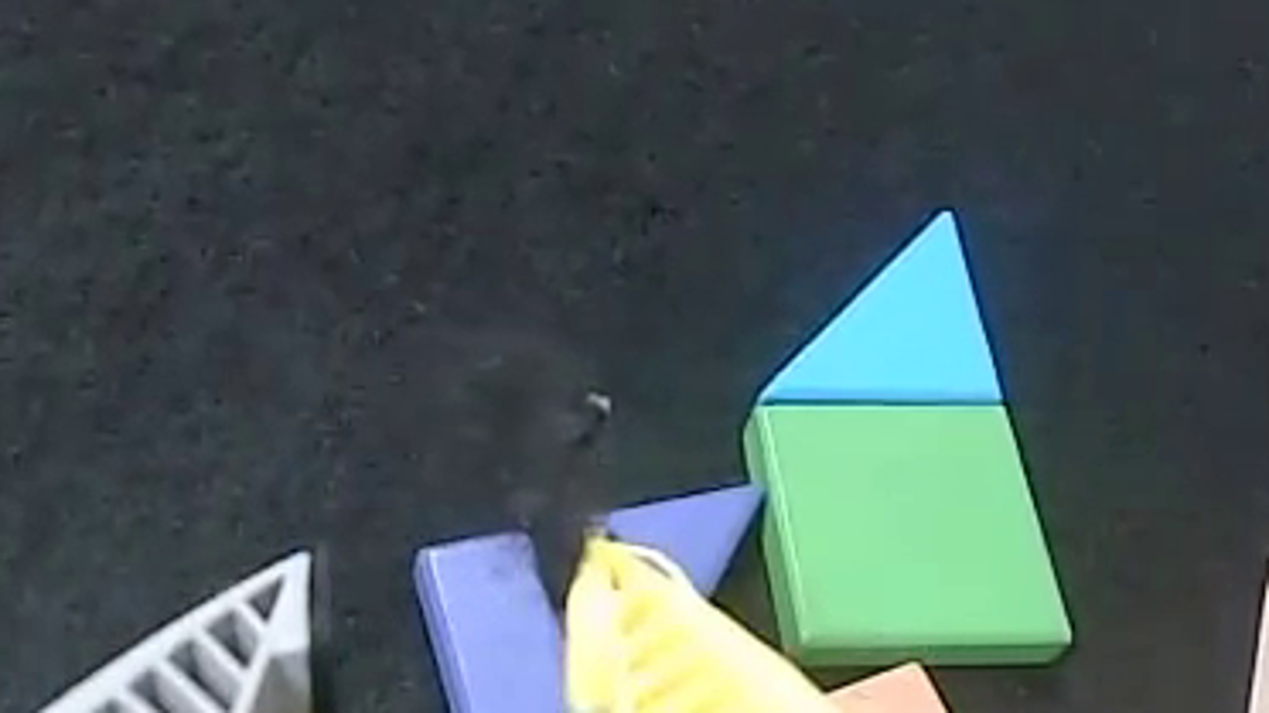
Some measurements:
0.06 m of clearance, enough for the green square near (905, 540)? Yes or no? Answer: Yes
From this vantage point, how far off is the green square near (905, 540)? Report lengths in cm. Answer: Roughly 19.4 cm
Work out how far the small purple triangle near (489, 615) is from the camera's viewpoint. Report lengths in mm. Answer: Roughly 185 mm
